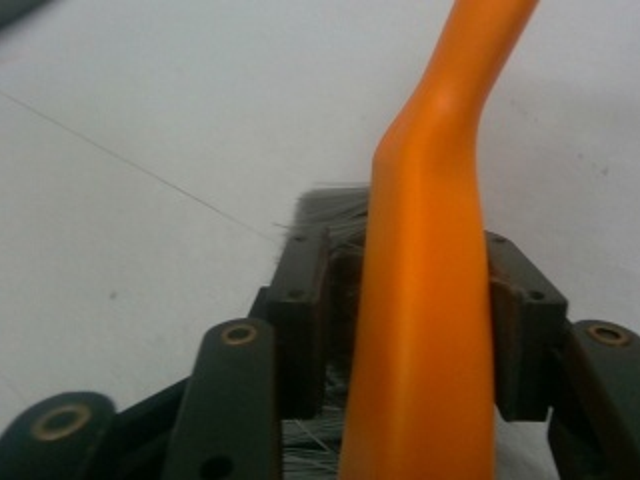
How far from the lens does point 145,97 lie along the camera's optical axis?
0.220 metres

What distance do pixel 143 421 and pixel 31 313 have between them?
14.6 centimetres

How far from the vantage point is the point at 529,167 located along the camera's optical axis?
14.2cm

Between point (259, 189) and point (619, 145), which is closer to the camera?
point (619, 145)

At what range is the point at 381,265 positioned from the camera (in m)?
0.084

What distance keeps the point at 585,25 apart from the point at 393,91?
3.13 inches

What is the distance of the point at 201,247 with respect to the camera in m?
0.169

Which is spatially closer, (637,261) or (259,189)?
(637,261)

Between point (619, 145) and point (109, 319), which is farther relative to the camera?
point (109, 319)

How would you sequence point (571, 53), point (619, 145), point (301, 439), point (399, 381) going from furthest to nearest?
point (571, 53) > point (619, 145) > point (301, 439) > point (399, 381)

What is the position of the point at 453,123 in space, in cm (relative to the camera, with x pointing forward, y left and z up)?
(9.5, -3.0, 2.6)

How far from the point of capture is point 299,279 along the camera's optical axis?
0.261ft

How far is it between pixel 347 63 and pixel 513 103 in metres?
0.074

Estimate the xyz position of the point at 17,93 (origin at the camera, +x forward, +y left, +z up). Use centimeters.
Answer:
(25.4, 16.7, 8.1)

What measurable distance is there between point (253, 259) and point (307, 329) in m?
0.090

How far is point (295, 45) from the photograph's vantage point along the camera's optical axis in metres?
0.205

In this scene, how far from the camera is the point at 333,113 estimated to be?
0.179m

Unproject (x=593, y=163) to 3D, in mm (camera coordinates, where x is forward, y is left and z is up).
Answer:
(136, -90, 25)

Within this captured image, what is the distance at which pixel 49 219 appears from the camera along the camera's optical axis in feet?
0.655

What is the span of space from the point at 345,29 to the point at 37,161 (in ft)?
0.526

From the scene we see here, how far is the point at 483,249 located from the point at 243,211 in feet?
0.349

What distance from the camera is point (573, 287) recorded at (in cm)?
12.1

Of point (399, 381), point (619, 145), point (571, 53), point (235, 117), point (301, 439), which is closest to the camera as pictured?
point (399, 381)
